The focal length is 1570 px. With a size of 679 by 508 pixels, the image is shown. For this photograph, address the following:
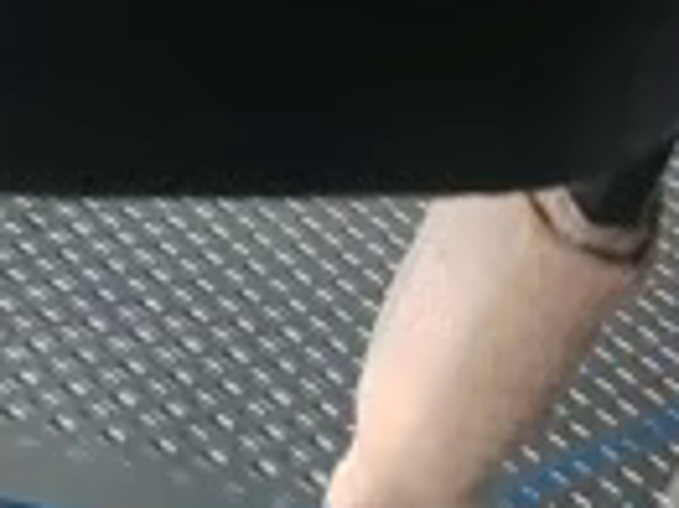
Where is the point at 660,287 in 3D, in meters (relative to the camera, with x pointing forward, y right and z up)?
(0.743, 0.142, -0.016)

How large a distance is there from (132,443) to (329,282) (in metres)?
0.139

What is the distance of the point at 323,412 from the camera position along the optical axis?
2.069 feet

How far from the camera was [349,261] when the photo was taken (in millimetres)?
710

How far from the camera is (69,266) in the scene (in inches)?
26.27

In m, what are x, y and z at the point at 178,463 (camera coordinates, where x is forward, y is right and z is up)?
(0.590, -0.060, -0.079)

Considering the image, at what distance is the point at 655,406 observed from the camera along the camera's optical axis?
2.222 ft

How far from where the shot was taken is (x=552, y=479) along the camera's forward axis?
630 millimetres

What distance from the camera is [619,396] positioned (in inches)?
26.63

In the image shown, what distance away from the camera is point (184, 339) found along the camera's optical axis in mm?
647

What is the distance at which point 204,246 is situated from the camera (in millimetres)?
697

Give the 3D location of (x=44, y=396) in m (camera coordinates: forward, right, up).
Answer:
(0.602, -0.114, -0.055)

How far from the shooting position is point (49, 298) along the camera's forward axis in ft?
2.127
